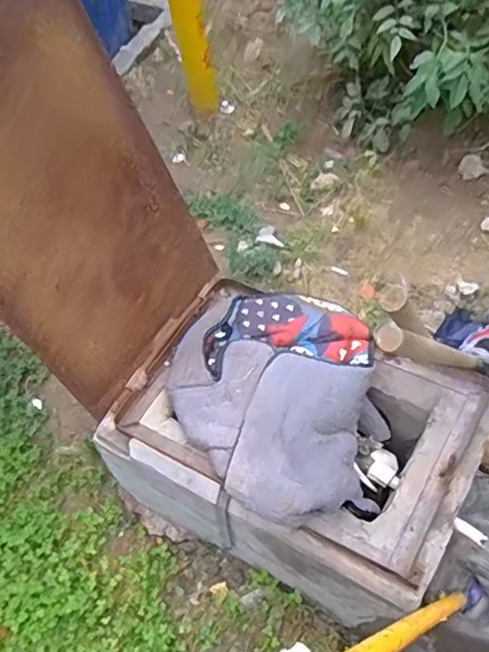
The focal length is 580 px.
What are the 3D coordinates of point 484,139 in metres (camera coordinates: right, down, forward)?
(0.917, -0.695, 2.361)

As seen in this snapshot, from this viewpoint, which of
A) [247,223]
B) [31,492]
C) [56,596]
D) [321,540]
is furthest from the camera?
[247,223]

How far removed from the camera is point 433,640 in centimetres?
135.7

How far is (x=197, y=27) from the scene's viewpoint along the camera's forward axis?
2.462 metres

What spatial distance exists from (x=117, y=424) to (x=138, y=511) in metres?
0.384

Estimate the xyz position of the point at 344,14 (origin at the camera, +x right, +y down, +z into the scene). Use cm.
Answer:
(35.5, -108.4, 225.7)

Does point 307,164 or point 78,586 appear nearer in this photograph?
point 78,586

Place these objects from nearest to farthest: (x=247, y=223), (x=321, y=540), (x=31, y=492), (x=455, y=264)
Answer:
(x=321, y=540) < (x=31, y=492) < (x=455, y=264) < (x=247, y=223)

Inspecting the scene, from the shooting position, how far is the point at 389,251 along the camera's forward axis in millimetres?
2179

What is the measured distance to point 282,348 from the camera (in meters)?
1.341

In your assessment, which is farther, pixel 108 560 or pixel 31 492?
pixel 31 492

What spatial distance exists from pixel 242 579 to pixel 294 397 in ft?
1.889

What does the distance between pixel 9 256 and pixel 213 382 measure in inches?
18.89

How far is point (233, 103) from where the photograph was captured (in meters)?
2.717

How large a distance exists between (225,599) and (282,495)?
1.732 feet

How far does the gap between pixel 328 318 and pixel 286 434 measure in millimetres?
354

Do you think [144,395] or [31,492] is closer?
[144,395]

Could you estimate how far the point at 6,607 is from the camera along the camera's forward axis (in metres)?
1.448

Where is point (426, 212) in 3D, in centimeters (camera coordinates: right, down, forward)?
(69.3, -41.8, 231.2)

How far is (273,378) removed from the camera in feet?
4.101

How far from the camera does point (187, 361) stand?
1349 millimetres

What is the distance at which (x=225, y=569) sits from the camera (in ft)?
4.798

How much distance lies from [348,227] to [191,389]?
1.214 m
